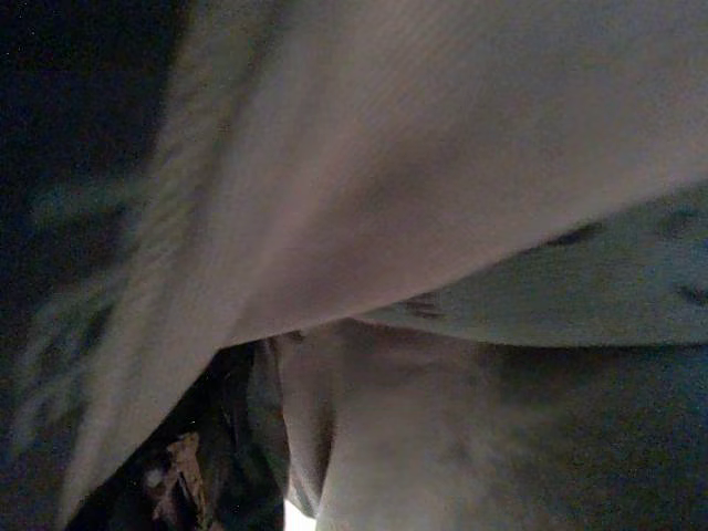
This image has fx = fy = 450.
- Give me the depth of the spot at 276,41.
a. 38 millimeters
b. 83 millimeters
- b
